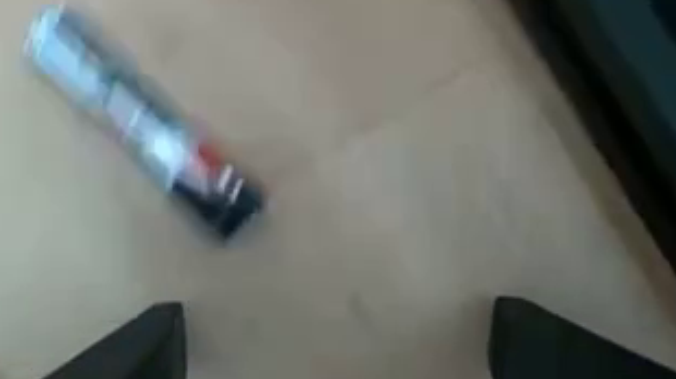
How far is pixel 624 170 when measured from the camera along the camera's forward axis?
0.12 metres

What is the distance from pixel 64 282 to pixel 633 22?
0.10 m

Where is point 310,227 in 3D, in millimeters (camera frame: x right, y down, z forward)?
(-5, 6, 115)

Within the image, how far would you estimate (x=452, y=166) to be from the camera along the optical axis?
11.7 centimetres

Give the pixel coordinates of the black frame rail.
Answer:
(670, 116)

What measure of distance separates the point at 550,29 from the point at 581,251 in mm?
36

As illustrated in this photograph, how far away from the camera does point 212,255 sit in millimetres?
113

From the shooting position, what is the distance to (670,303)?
0.388 ft

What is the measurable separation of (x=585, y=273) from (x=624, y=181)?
16 mm

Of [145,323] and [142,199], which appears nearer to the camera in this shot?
[145,323]

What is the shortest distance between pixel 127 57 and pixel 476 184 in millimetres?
61

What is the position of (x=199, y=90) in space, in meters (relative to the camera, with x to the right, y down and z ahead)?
(-0.023, -0.016, 0.115)

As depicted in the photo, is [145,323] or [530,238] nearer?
[145,323]

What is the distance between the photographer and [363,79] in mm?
117

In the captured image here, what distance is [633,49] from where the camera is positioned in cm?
10.7

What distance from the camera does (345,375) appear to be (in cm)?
11.3

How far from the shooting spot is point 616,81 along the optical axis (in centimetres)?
11.1

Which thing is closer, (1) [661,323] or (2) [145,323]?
(2) [145,323]
